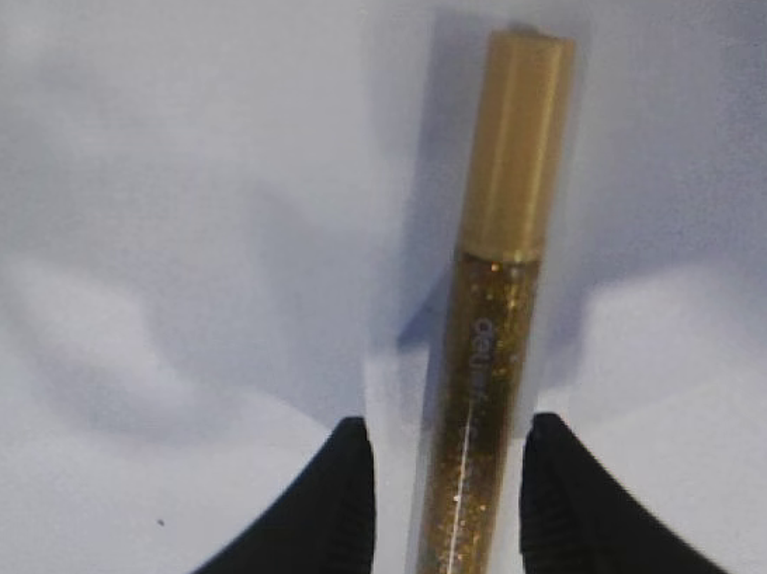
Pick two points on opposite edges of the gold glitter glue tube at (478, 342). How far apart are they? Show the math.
Actual size ~ 1.4 cm
Edges: (444, 337), (525, 349)
Apparent size = sqrt((525 - 444)**2 + (349 - 337)**2) = 82 px
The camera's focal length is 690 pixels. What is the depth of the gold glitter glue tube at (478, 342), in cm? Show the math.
Depth = focal length * actual size / apparent size = 690 * 1.4 / 82 = 11.8 cm
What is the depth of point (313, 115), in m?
0.110
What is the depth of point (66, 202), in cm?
11.9
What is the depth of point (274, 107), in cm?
11.0
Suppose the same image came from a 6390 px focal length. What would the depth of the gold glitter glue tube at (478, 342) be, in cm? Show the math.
Depth = focal length * actual size / apparent size = 6390 * 1.4 / 82 = 109.1 cm
